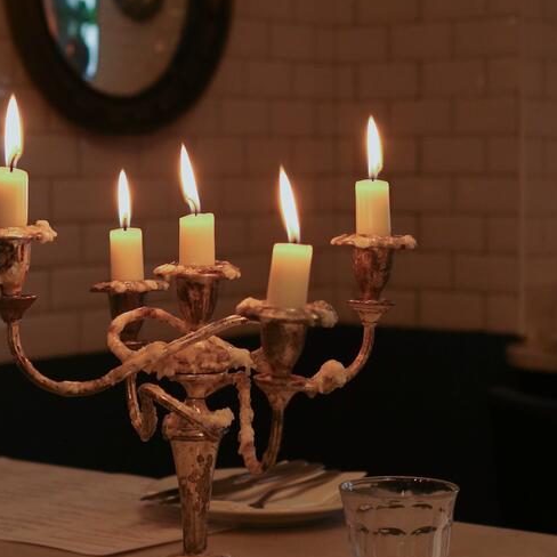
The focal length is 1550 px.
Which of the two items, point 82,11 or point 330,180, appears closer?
point 82,11

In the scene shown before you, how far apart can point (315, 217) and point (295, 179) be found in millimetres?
120

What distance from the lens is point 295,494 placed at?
1816 mm

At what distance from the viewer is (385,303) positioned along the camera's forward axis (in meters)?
1.27

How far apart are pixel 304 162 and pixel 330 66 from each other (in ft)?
0.87

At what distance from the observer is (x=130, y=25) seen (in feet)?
11.1

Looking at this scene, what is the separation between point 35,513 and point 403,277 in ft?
6.84

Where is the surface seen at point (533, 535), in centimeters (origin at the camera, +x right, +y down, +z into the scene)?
(28, 29, 172)

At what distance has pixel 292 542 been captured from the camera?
171cm

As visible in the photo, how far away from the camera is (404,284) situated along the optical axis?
3839 millimetres

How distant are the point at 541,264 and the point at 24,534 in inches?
88.4

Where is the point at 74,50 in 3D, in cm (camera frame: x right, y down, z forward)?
(-42, -47, 323)

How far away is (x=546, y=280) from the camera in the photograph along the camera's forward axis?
3.78 meters

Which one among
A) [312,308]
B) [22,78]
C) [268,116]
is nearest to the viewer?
[312,308]

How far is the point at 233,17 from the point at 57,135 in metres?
0.61

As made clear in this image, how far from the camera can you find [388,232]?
1.28 meters

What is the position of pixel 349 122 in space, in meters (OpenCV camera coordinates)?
(0.18, -0.39, 3.92)

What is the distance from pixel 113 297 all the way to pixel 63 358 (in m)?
1.96

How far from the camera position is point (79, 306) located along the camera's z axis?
10.9 ft

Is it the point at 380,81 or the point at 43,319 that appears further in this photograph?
the point at 380,81

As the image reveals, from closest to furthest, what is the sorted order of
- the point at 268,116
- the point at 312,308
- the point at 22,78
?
the point at 312,308 → the point at 22,78 → the point at 268,116

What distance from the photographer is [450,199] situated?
376 cm

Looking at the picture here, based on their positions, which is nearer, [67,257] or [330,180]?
[67,257]
